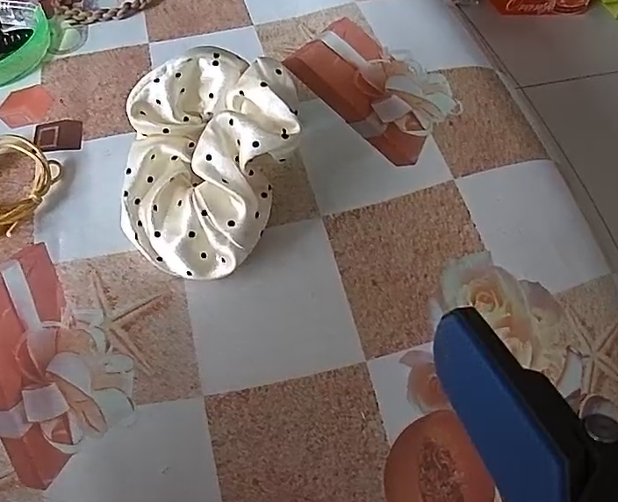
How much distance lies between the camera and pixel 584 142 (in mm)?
1059

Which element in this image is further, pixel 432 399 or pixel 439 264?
pixel 439 264

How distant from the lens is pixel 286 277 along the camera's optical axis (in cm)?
21.9

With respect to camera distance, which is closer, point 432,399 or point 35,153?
point 432,399

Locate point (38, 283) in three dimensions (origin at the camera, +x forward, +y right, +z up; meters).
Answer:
(0.205, -0.111, -0.017)

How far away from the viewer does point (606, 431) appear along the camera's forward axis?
7.7cm

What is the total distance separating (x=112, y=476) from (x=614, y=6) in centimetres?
163.3

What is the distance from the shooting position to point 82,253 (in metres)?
0.215

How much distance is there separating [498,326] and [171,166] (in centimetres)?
14.9

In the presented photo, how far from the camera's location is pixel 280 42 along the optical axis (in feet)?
0.933

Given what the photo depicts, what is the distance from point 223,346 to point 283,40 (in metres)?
0.174

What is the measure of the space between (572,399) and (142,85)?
217 millimetres

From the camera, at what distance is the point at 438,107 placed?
0.262 meters

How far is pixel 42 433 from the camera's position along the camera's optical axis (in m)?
0.177

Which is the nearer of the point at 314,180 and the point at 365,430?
the point at 365,430

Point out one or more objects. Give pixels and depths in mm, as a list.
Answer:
- table [307, 484]: 181 mm

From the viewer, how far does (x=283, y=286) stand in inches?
8.55

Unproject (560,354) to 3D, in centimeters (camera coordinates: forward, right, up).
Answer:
(20.3, 10.4, -4.5)
